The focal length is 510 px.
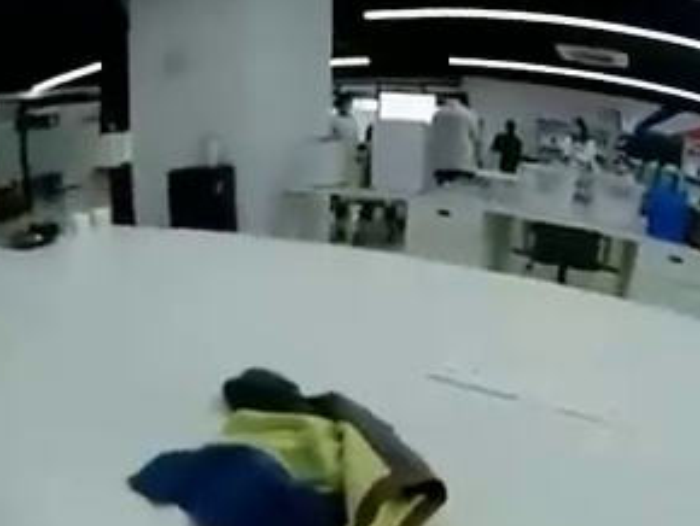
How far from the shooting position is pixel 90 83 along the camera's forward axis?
6137mm

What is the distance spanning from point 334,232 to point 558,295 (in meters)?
3.102

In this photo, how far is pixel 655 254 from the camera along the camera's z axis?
82.49 inches

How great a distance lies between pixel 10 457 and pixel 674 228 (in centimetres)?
263.6

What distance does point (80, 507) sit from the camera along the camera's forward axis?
0.371 meters

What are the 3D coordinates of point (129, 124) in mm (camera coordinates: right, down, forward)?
(-1561, -1083, 3410)

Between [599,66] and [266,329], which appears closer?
[266,329]

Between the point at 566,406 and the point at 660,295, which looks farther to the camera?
the point at 660,295

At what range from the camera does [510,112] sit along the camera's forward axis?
7.008 m

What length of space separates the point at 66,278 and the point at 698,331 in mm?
1455

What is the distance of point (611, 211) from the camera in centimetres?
229.9

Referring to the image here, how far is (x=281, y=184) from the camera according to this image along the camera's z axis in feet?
10.842

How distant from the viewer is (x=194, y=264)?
3.945ft

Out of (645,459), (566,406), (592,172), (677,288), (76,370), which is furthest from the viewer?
(592,172)

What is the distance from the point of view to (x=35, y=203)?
6.189 m

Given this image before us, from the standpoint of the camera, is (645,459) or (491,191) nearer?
(645,459)

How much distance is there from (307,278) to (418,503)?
0.767 metres

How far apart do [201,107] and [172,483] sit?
3028 mm

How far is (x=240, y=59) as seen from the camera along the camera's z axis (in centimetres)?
289.9

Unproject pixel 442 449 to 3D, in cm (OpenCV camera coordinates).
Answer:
(9.7, 18.8, 49.3)

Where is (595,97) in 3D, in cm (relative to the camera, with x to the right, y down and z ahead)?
(345.1, -254.0, 651.1)

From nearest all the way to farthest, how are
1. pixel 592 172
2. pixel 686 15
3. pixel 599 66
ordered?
1. pixel 592 172
2. pixel 686 15
3. pixel 599 66

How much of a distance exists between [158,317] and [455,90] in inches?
262.52
